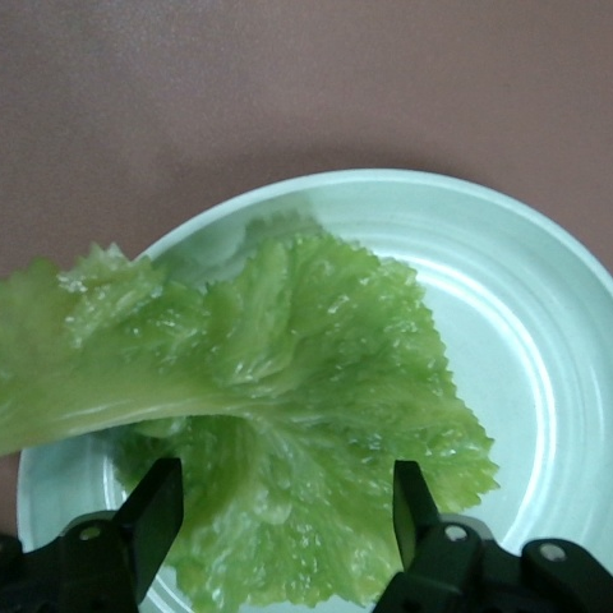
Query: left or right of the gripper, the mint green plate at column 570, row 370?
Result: right
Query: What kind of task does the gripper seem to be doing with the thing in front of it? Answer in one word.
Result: Grasping
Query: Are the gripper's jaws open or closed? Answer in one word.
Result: Open
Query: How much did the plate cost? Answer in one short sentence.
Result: The photo doesn't show what the plate cost.
